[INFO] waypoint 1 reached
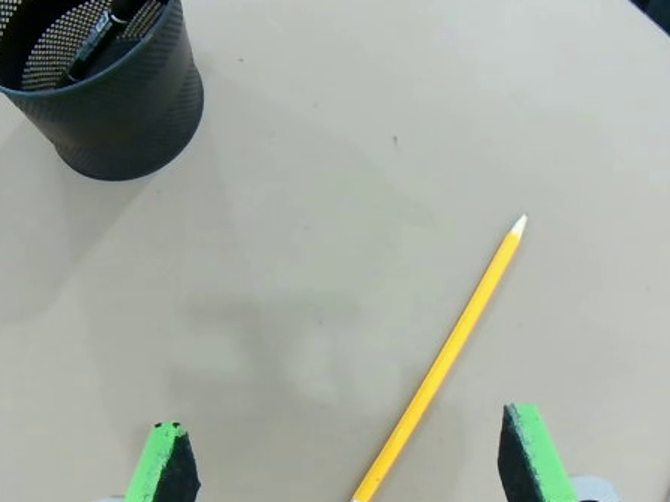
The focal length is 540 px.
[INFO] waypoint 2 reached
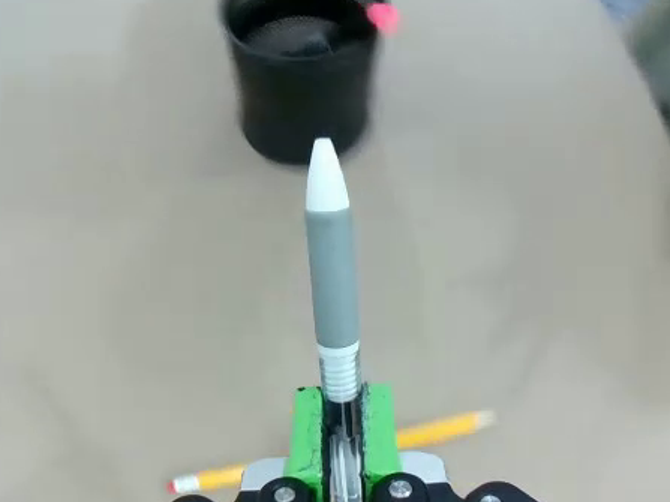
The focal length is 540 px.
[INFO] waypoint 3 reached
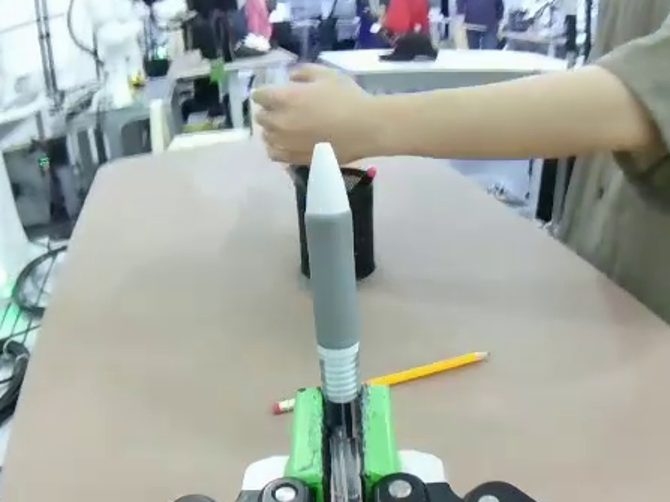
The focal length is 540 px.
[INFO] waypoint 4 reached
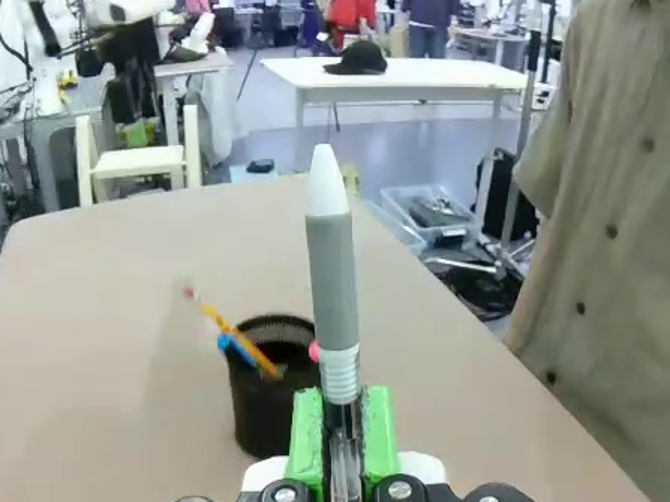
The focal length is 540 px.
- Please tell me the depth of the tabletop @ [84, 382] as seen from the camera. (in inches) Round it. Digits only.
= 20
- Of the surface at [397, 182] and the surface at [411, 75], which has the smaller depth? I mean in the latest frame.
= surface at [411, 75]
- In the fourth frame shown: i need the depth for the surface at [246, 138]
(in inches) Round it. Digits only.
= 155
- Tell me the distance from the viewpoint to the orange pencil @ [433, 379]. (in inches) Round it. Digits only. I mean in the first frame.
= 10
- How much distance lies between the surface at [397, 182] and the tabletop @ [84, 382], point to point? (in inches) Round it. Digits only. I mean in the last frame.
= 117
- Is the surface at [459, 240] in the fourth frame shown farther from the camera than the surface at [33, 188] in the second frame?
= yes
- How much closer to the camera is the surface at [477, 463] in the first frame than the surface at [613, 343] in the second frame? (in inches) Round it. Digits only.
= 2
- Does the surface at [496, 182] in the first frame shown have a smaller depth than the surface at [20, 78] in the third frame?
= yes
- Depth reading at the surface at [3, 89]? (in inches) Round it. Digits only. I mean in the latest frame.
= 94
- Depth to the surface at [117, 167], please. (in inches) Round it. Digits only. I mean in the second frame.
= 12
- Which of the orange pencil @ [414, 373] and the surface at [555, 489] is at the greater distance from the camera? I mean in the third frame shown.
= orange pencil @ [414, 373]
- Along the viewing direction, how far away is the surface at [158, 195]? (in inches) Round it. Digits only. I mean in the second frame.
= 12
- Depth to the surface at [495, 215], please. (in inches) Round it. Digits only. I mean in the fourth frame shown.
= 101
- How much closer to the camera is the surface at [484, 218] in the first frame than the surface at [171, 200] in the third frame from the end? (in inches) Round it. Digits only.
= 2
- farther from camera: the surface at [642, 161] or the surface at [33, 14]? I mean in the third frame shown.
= surface at [33, 14]
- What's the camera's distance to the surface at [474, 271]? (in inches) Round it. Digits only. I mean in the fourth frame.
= 88
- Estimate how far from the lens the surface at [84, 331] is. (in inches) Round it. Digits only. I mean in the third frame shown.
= 19
